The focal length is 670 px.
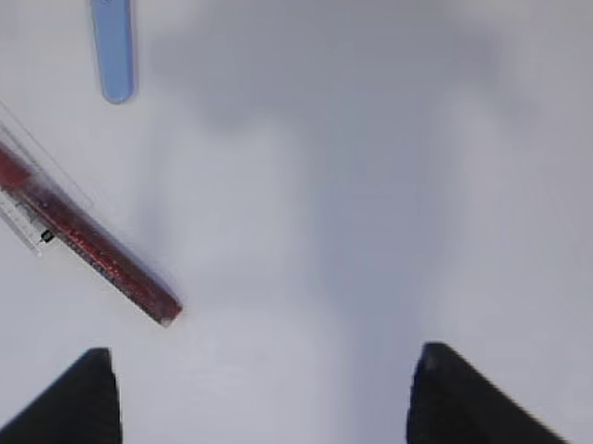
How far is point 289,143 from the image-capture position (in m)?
0.33

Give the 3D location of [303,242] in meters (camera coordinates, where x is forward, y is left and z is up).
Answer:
(0.334, -0.003, -0.010)

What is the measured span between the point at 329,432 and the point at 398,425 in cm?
3.5

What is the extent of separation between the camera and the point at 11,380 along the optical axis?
33.4 centimetres

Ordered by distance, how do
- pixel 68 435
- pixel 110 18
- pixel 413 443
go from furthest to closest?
pixel 110 18
pixel 413 443
pixel 68 435

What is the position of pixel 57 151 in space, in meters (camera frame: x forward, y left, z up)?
(0.327, 0.117, 0.034)

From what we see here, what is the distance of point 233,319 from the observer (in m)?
0.34

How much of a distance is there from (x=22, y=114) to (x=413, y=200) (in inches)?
7.70

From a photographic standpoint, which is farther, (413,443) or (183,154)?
(183,154)

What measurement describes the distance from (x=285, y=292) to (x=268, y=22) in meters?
0.13

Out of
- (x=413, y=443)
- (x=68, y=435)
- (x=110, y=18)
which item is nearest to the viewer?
(x=68, y=435)

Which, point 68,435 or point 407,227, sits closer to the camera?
point 68,435

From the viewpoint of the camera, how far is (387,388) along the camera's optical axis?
0.34 meters

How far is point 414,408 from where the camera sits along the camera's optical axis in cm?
11.6

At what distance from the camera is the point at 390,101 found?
0.33 meters

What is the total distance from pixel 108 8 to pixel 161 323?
0.15 m

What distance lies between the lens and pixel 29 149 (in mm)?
326

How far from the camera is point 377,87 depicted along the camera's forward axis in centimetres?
33.0

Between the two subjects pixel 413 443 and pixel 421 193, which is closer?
pixel 413 443

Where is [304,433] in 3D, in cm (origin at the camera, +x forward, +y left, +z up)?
(34.1, -0.4, -10.7)

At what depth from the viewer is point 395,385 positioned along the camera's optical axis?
0.34 meters

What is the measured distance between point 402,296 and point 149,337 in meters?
0.13
